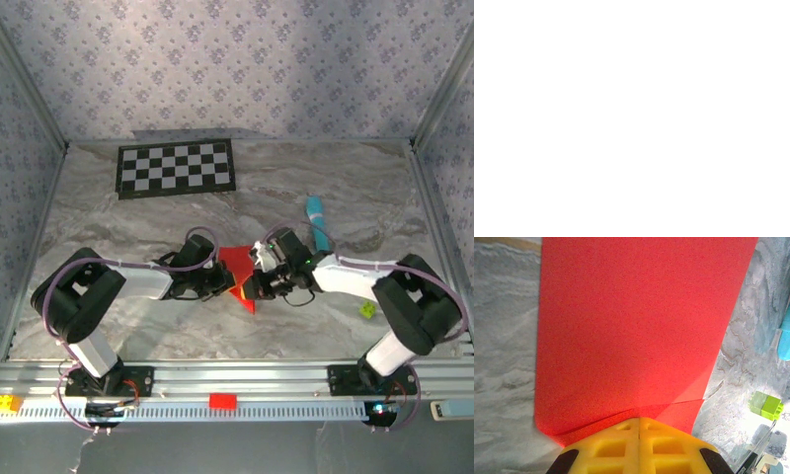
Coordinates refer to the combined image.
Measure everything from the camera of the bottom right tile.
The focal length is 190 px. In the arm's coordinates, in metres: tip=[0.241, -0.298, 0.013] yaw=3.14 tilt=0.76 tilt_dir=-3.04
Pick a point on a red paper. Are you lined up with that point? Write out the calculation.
Red paper: pixel (637, 326)
Spot straight below the gripper: (635, 427)
Offset right in the image ≈ 0.000 m
Offset up in the image ≈ 0.049 m
Image right, in the arm's axes = (cos(yaw), sin(yaw)) = (cos(3.14), sin(3.14)) = (-1.000, 0.002)
Image up, in the arm's axes = (-sin(yaw), cos(yaw)) = (-0.002, -1.000)
Move = offset right × image right + offset up × image up = 0.000 × (-1.000, 0.002) + 0.049 × (-0.002, -1.000) = (0.000, -0.049) m
Target = tip + move = (0.241, -0.298) + (0.000, -0.049) = (0.241, -0.347) m
Length of the move = √(0.000² + (-0.049)²) = 0.049 m
Lined up (within 0.02 m)? 0.049 ≥ 0.02, so no
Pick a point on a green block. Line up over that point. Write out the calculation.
Green block: pixel (766, 405)
Spot straight below the gripper: (635, 427)
Offset right in the image ≈ 0.301 m
Offset up in the image ≈ -0.135 m, after correcting for the viewing angle (in raw pixels, the point is above the landing spot)
Image right, in the arm's axes = (cos(yaw), sin(yaw)) = (cos(3.14), sin(3.14)) = (-1.000, 0.002)
Image up, in the arm's axes = (-sin(yaw), cos(yaw)) = (-0.002, -1.000)
Move = offset right × image right + offset up × image up = 0.301 × (-1.000, 0.002) + (-0.135) × (-0.002, -1.000) = (-0.301, 0.136) m
Target = tip + move = (0.241, -0.298) + (-0.301, 0.136) = (-0.060, -0.162) m
Length of the move = √((-0.301)² + 0.136²) = 0.330 m
Lined up before the move (within 0.02 m)? 0.330 ≥ 0.02, so no
